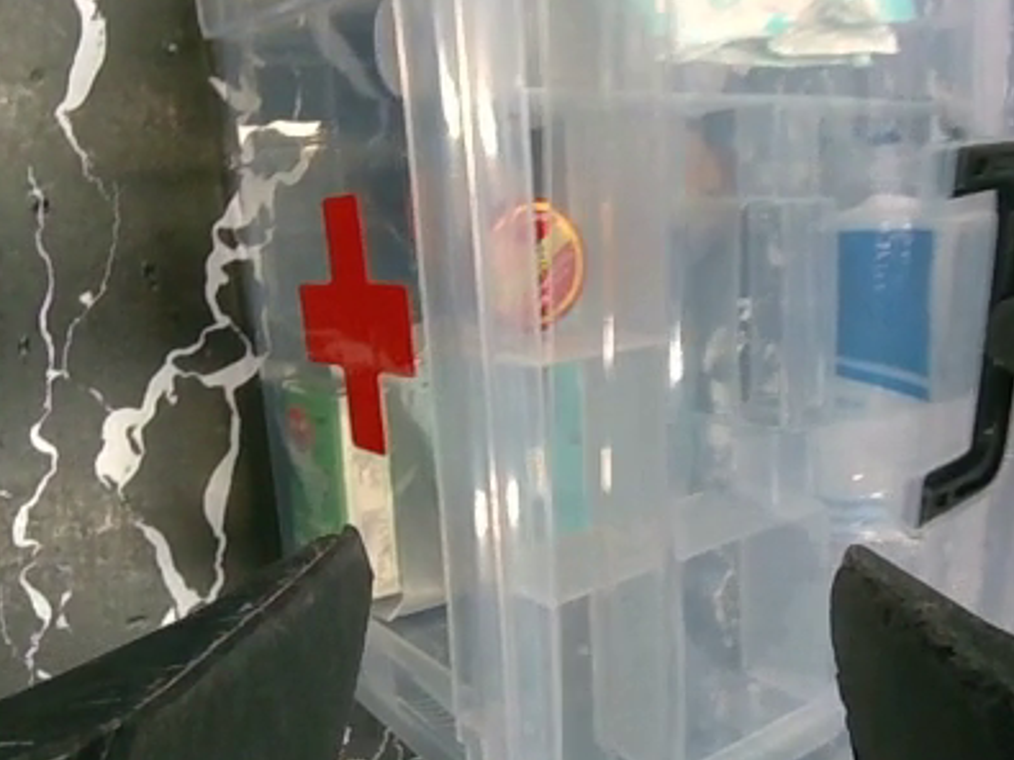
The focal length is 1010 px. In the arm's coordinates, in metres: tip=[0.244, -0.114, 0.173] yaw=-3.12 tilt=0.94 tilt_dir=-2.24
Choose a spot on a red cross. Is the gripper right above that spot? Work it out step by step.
Red cross: pixel (358, 327)
Going straight down, the gripper lands at: (436, 499)
Error right in the picture ≈ 0.013 m (measured in the arm's xy plane; from this camera angle, the point appears left of the landing spot)
Error up in the picture ≈ 0.026 m
Picture right, in the arm's axes = (cos(yaw), sin(yaw)) = (cos(-3.12), sin(-3.12)) = (-1.000, -0.022)
Picture up, in the arm's axes = (-sin(yaw), cos(yaw)) = (0.022, -1.000)
Move = error right × picture right + error up × picture up = 0.013 × (-1.000, -0.022) + 0.026 × (0.022, -1.000) = (-0.012, -0.026) m
Goal = tip + move = (0.244, -0.114) + (-0.012, -0.026) = (0.232, -0.140) m
Length of the move = √((-0.012)² + (-0.026)²) = 0.029 m
Lined up (within 0.02 m)? 0.029 ≥ 0.02, so no
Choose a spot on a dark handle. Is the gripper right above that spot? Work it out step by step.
Dark handle: pixel (1010, 165)
Going straight down, the gripper lands at: (436, 499)
Error right in the picture ≈ 0.108 m
Error up in the picture ≈ 0.061 m
Picture right, in the arm's axes = (cos(yaw), sin(yaw)) = (cos(-3.12), sin(-3.12)) = (-1.000, -0.022)
Picture up, in the arm's axes = (-sin(yaw), cos(yaw)) = (0.022, -1.000)
Move = error right × picture right + error up × picture up = 0.108 × (-1.000, -0.022) + 0.061 × (0.022, -1.000) = (-0.107, -0.063) m
Goal = tip + move = (0.244, -0.114) + (-0.107, -0.063) = (0.137, -0.177) m
Length of the move = √((-0.107)² + (-0.063)²) = 0.124 m
Lined up (within 0.02 m)? 0.124 ≥ 0.02, so no
